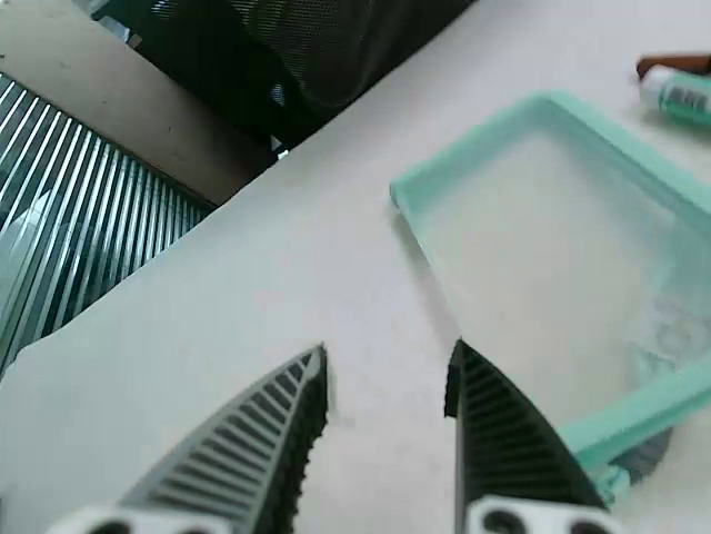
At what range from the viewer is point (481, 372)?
11.9 cm

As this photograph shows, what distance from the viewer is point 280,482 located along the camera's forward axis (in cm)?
9.2

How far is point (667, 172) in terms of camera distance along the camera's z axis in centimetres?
23.8

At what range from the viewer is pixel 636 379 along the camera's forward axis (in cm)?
21.0

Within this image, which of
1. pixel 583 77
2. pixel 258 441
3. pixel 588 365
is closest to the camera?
pixel 258 441

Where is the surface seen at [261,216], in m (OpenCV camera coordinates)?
(-0.067, -0.037, 0.405)

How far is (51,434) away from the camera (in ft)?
1.253

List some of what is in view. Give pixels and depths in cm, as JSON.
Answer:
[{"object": "glue stick", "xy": [679, 98], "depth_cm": 24.4}]

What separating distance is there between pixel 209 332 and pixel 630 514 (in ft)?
0.901

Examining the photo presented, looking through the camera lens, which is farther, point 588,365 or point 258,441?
point 588,365

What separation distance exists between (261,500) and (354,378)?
0.202 m

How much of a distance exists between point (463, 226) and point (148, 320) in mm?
263

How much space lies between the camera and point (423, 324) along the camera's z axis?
0.278m

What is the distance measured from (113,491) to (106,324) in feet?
0.487

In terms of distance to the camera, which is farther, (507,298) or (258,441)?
(507,298)

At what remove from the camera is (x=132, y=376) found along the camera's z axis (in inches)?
14.87

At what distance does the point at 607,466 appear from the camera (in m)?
0.194

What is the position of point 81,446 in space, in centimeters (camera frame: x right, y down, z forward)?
(-18.6, 13.0, 35.8)
